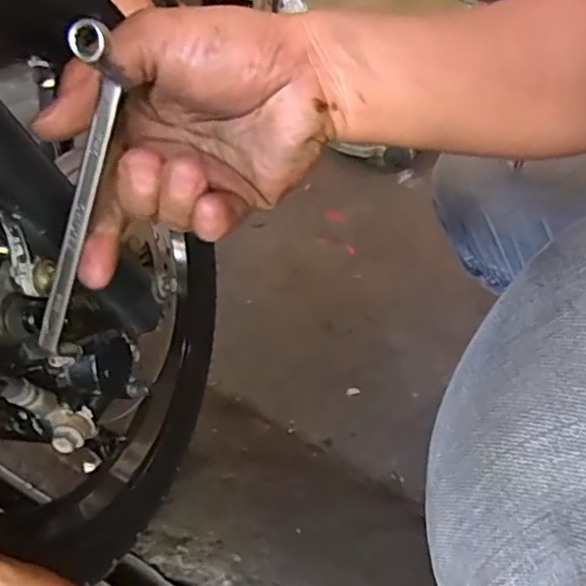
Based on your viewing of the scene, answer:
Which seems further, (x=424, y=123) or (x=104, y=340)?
(x=104, y=340)

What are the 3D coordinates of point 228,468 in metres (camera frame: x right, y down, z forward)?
(-0.065, 0.182, 0.641)

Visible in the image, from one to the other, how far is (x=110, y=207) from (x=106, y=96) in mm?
61

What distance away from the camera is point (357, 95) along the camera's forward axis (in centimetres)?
28.9

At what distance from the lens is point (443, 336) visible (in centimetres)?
83.2

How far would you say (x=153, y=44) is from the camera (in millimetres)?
259

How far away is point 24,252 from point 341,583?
0.383m

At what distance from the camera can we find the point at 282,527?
23.00 inches

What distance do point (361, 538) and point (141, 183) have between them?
0.448 m

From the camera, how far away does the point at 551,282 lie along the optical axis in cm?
14.9

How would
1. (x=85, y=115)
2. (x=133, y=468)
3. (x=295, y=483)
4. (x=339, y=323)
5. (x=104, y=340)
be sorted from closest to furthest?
1. (x=85, y=115)
2. (x=104, y=340)
3. (x=133, y=468)
4. (x=295, y=483)
5. (x=339, y=323)

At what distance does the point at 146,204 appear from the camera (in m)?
0.265

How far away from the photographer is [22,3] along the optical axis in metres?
0.406

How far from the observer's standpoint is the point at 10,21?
41.3 cm

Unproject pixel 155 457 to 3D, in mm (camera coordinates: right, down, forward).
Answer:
(-120, 147, 559)

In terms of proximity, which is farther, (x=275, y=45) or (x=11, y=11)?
(x=11, y=11)

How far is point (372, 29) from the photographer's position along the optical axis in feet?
0.962

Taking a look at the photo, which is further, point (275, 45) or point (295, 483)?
point (295, 483)

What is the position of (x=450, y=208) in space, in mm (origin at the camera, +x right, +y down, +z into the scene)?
(153, -82, 576)

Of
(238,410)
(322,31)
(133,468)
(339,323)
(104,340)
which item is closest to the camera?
(322,31)

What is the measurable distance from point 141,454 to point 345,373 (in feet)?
1.093

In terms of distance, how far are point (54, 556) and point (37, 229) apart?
25.5 cm

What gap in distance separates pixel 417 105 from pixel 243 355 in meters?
0.564
